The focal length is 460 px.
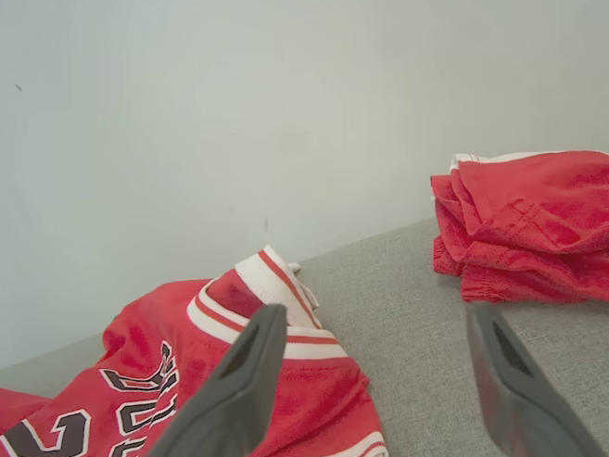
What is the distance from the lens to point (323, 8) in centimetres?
49.1

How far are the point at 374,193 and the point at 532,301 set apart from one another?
33.4cm

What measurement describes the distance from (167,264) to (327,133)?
26.2cm

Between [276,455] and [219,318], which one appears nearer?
[276,455]

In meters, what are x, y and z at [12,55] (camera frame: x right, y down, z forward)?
(-0.297, -0.177, 0.533)

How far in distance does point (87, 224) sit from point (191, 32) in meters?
0.26

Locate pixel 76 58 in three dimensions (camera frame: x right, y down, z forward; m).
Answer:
(-0.232, -0.174, 0.529)

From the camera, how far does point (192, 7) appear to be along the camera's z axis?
1.650 ft

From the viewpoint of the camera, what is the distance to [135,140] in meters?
0.56

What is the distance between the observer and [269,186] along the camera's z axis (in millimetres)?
565

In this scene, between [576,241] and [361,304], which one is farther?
[361,304]

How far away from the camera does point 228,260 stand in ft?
1.98

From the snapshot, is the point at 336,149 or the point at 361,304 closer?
the point at 361,304

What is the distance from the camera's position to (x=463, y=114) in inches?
20.32

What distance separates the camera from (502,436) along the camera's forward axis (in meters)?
0.08

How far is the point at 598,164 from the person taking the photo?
28.4cm

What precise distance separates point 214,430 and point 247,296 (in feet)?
0.50
